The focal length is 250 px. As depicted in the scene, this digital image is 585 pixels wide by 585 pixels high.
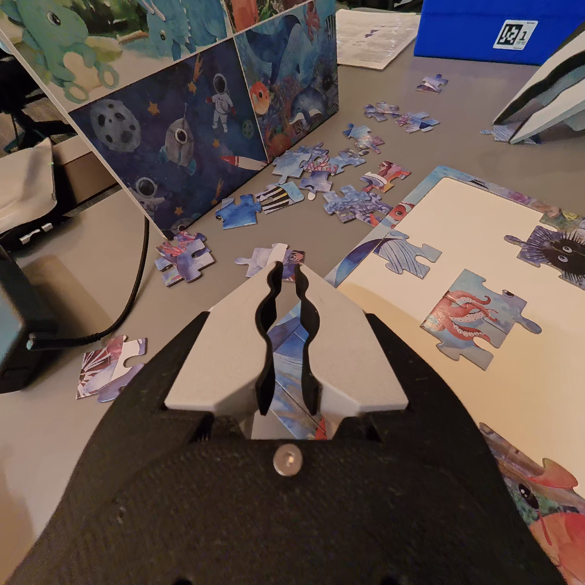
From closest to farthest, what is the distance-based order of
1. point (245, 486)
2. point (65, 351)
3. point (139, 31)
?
point (245, 486) < point (139, 31) < point (65, 351)

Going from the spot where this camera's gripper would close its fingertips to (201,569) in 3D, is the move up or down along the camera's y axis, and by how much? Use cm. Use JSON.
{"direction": "down", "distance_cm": 5.7}

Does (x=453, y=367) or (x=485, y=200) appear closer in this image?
(x=453, y=367)

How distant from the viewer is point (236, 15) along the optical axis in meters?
0.206

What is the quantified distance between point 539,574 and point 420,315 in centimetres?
15.9

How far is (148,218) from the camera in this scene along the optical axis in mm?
230

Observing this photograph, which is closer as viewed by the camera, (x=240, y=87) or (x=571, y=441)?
(x=571, y=441)

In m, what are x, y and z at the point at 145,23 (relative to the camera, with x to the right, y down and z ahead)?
(-0.100, -0.183, 0.167)

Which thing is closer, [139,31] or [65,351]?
[139,31]

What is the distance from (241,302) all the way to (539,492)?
0.608 feet

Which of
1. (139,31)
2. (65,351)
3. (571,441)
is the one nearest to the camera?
(571,441)

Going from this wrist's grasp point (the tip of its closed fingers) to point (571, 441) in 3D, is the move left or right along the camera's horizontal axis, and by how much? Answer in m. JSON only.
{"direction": "right", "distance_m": 0.159}

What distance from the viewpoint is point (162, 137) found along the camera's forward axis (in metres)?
0.202

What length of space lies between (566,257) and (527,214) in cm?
5.2

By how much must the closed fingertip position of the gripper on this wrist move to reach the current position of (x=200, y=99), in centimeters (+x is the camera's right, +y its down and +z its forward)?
(-7.9, -15.2, 5.9)

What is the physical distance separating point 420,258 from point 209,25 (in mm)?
255

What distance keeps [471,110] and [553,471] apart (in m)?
0.399

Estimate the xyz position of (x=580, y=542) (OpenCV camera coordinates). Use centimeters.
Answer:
(14.0, 12.2, 12.0)

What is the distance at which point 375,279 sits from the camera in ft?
0.673

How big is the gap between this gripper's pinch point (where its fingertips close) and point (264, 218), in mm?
122

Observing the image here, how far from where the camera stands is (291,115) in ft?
0.958

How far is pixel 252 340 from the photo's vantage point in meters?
0.084

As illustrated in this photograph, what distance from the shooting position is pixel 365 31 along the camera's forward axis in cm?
50.2

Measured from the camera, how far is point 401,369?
0.074 m

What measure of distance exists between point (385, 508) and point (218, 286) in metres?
0.193

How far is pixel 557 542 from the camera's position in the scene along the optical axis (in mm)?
120

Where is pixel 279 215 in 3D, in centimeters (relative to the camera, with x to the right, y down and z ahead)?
(-1.4, -8.0, 25.3)
